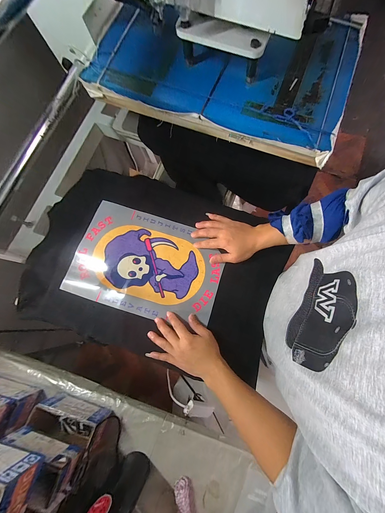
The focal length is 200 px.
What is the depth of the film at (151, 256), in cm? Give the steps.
Opposite edges: (78, 244), (218, 288)
Physical size ≈ 36.4 cm
Apparent size = sqrt((218 - 78)^2 + (288 - 244)^2) = 147 px
Distance = focal length * physical size / apparent size = 200 * 36.4 / 147 = 49.5 cm
